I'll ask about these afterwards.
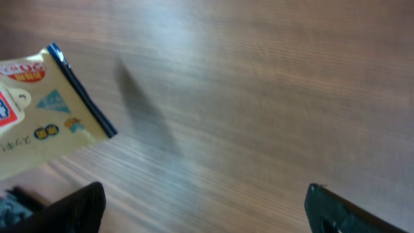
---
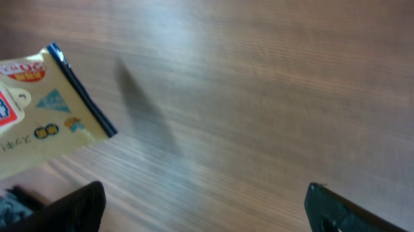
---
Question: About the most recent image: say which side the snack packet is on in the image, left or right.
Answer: left

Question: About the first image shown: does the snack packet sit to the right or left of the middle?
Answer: left

